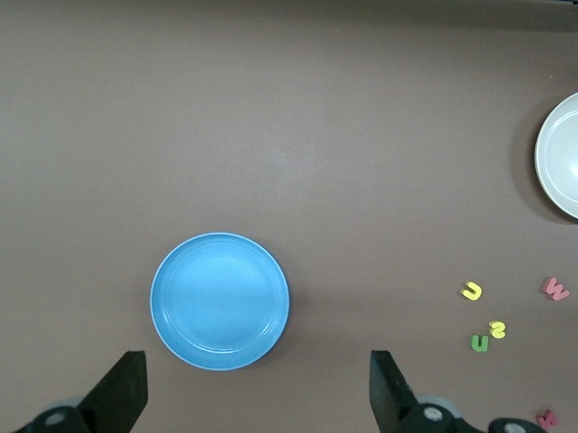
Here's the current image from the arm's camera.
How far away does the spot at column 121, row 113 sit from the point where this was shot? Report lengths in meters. 0.554 m
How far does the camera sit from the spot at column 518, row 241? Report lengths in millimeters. 570 mm
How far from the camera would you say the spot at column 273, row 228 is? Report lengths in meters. 0.562 m
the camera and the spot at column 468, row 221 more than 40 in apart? nope
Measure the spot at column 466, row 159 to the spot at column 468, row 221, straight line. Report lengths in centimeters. 9.2 cm
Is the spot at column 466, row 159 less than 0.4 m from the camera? nope
